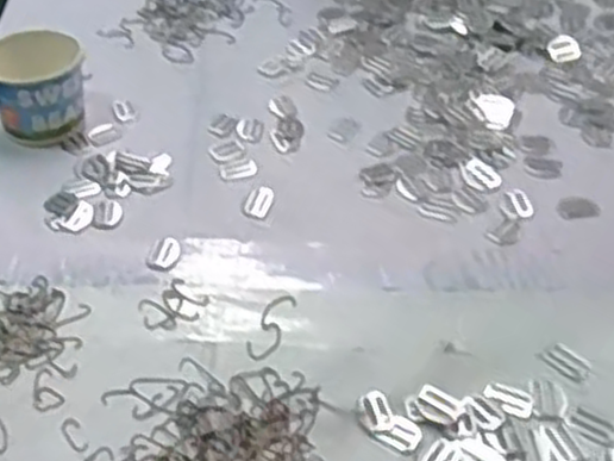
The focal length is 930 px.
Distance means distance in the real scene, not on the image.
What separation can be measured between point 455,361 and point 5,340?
1.101ft

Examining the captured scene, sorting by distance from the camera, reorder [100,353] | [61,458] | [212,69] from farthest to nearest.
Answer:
[212,69] → [100,353] → [61,458]

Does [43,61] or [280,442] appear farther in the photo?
[43,61]

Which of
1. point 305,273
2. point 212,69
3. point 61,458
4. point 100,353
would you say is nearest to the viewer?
point 61,458

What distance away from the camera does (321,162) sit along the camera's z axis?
0.866 metres

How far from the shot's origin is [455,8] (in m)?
1.064

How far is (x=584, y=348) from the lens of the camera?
705mm

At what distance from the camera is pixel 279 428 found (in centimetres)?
63.9

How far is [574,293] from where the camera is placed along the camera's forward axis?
2.452 feet

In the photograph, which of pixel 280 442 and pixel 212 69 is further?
pixel 212 69

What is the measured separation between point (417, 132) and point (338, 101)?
0.090 m

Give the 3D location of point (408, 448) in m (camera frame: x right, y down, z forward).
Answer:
(0.067, 0.146, 0.632)

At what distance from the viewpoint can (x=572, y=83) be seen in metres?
0.969

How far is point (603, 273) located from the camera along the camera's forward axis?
2.500 ft

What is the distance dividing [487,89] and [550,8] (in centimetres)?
18.6

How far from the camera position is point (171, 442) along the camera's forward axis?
62.5 centimetres

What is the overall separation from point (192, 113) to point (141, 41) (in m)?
0.164

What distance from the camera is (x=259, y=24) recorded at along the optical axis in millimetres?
1051

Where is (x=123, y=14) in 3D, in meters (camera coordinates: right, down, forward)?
(-0.214, -0.252, 1.067)

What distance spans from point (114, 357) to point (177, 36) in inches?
18.68

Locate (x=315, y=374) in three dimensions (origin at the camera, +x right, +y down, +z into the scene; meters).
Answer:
(0.006, 0.104, 0.677)

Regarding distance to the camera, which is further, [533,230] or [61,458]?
[533,230]

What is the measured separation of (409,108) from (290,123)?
0.118 metres
